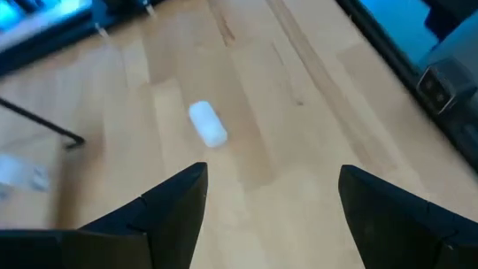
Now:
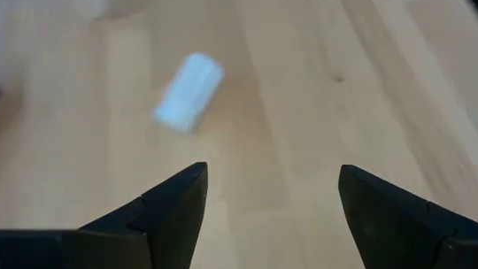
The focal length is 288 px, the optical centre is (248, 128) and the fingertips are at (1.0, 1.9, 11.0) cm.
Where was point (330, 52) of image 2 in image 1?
[294, 88]
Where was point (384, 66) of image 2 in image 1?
[327, 93]
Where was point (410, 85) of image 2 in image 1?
[342, 102]
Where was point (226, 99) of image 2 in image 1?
[234, 126]
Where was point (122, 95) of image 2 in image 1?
[168, 133]
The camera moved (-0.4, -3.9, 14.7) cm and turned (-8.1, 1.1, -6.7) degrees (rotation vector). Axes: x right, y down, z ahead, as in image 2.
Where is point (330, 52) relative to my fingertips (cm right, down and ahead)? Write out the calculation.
Same point in image 1: (294, 88)
Lens distortion: small
Without the rotation = (294, 88) rotated by (8.1, -1.1, 6.7) degrees = (296, 51)
Parallax in x = 296 - 330 = -34 px
Pixels from centre = 296 - 248 = 48 px
Depth = (focal length × move right - pixels from centre × move ahead) / parallax = (288 × (-0.4) - 48 × 14.7) / (-34) = (-115.2 - 705.6) / (-34) = -820.8 / (-34) = 24.1 cm
Right of the camera = (x - centre x) × depth / focal length = (330 - 248) × 24.1 / 288 = 6.9 cm
Down from the camera = (y - centre y) × depth / focal length = (52 - 128) × 24.1 / 288 = -6.4 cm
From the fingertips = (right, down, depth) - fingertips = (6.9, -6.4, 24.1) - (1.0, 1.9, 11.0) = (5.9, -8.3, 13.1) cm
Is that point where the fingertips would close? no
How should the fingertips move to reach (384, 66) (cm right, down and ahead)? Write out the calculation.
Same point in image 1: (327, 93)
Lens distortion: small
Without the rotation = (327, 93) rotated by (8.1, -1.1, 6.7) degrees = (329, 61)
Parallax in x = 329 - 384 = -55 px
Pixels from centre = 329 - 248 = 81 px
Depth = (focal length × move right - pixels from centre × move ahead) / parallax = (288 × (-0.4) - 81 × 14.7) / (-55) = (-115.2 - 1190.7) / (-55) = -1305.9 / (-55) = 23.7 cm
Right of the camera ≈ 11.3 cm
Down from the camera ≈ -5.1 cm
From the fingertips = (right, down, depth) - fingertips = (11.3, -5.1, 23.7) - (1.0, 1.9, 11.0) = (10.3, -7.0, 12.7) cm
Is that point where the fingertips would close? no
